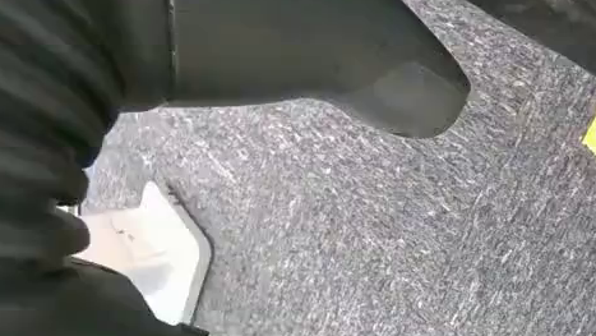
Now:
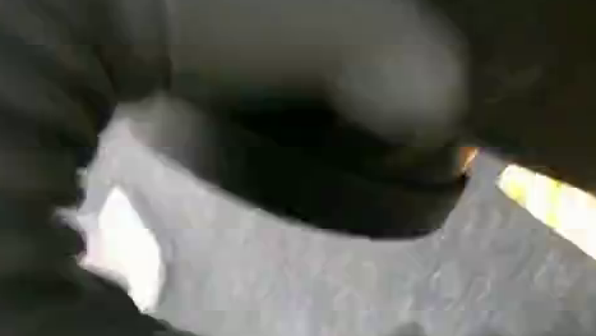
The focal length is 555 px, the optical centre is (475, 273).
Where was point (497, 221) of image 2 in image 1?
[579, 188]
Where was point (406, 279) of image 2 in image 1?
[470, 261]
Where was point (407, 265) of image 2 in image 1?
[471, 247]
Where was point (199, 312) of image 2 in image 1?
[240, 308]
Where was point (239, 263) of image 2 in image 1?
[281, 255]
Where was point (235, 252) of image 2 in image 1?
[277, 242]
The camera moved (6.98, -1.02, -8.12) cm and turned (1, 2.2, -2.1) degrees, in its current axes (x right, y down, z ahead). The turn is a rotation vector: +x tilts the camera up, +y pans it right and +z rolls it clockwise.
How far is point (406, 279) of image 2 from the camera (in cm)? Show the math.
In image 1: (470, 261)
Lens distortion: small
Corrected for the turn = (470, 261) rotated by (-1, -2.2, 2.1) degrees = (449, 270)
Disparity in x = 449 − 406 = 43 px
Pixels from centre = 449 − 475 = -26 px
Depth = (focal length × move right − pixels from centre × move ahead) ÷ disparity = (555 × 6.98 − (-26) × (-8.12)) ÷ 43 = (3873.9 − 211.12) ÷ 43 = 3662.78 ÷ 43 = 85.2 cm
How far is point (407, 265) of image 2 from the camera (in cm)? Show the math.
In image 1: (471, 247)
Lens distortion: small
Corrected for the turn = (471, 247) rotated by (-1, -2.2, 2.1) degrees = (450, 256)
Disparity in x = 450 − 407 = 43 px
Pixels from centre = 450 − 475 = -25 px
Depth = (focal length × move right − pixels from centre × move ahead) ÷ disparity = (555 × 6.98 − (-25) × (-8.12)) ÷ 43 = (3873.9 − 203) ÷ 43 = 3670.9 ÷ 43 = 85.4 cm
